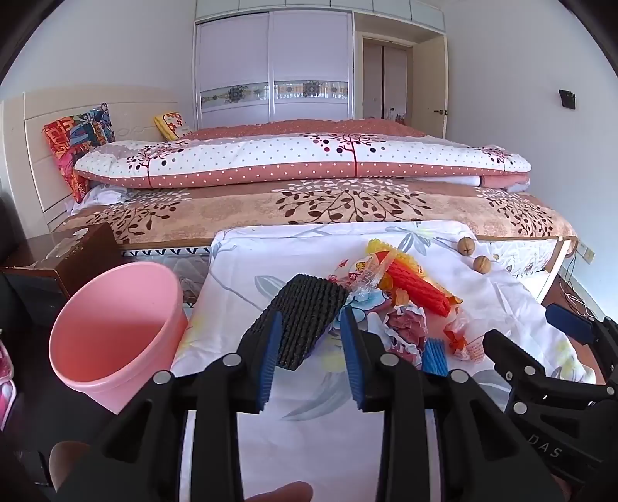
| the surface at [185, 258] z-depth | 46.5 centimetres. |
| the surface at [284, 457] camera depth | 13.4 centimetres. |
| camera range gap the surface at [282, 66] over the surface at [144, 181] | 136.8 centimetres. |
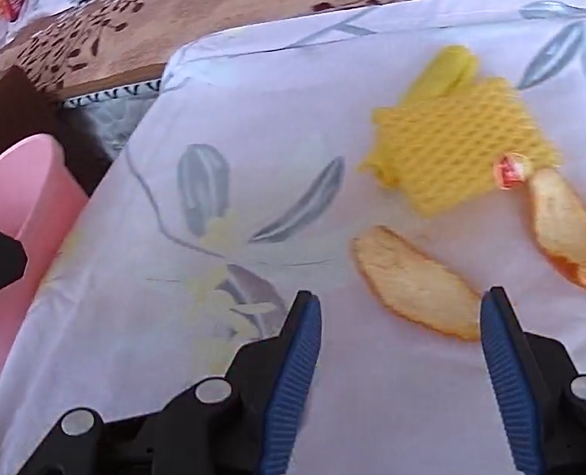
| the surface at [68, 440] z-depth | 7.4 centimetres. |
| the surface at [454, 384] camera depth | 16.8 centimetres. |
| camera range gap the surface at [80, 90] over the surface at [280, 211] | 29.2 centimetres. |
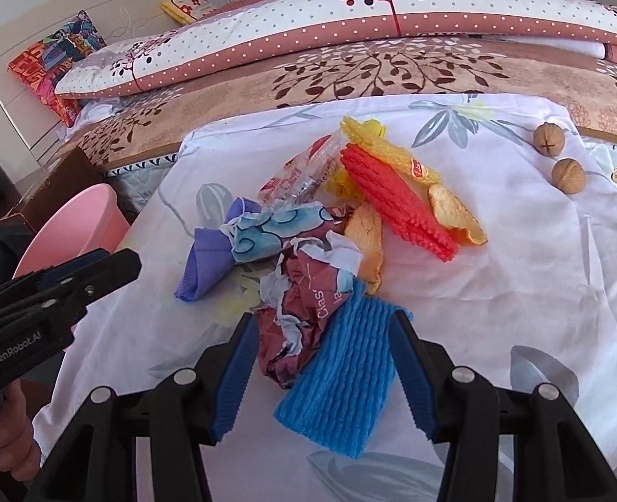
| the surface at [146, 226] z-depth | 29.2 centimetres. |
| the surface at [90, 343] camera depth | 21.0 centimetres. |
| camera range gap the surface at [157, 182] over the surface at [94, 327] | 31.3 centimetres. |
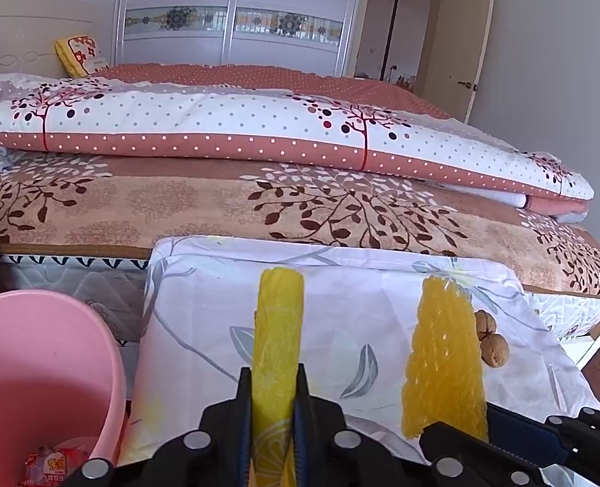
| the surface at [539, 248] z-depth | 59.2 centimetres. |
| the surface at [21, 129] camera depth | 44.9 centimetres. |
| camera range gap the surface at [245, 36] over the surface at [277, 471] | 206.1 centimetres. |
